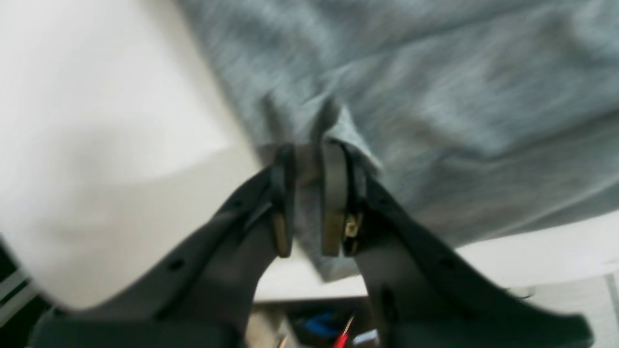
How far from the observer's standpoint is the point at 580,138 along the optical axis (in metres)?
0.104

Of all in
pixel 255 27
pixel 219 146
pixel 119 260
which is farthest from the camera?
pixel 119 260

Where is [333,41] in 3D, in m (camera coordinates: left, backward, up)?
(-0.007, -0.102, 0.053)

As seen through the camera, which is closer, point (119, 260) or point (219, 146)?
point (219, 146)

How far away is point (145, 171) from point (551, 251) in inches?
9.40

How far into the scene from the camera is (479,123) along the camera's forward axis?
11.0 centimetres

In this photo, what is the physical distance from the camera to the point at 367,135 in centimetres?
11.4

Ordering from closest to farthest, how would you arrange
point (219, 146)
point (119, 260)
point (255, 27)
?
point (255, 27), point (219, 146), point (119, 260)

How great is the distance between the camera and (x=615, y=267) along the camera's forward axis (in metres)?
0.113

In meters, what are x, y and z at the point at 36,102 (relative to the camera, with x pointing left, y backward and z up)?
(0.196, -0.182, 0.053)

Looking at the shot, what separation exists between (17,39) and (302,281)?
0.244 metres

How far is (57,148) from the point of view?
19.6cm

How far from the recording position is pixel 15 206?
23.7 cm

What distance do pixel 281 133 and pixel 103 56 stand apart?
125 millimetres

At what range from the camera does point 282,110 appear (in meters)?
0.113

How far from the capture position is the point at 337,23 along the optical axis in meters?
0.100

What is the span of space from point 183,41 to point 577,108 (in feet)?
0.578

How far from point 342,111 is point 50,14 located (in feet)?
0.602

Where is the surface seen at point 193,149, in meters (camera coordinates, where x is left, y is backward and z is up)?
(0.074, -0.161, 0.017)

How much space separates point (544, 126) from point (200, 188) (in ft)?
0.606

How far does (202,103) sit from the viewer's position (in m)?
0.145

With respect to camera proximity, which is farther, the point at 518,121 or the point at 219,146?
the point at 219,146

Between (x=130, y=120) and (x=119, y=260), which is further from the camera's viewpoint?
(x=119, y=260)
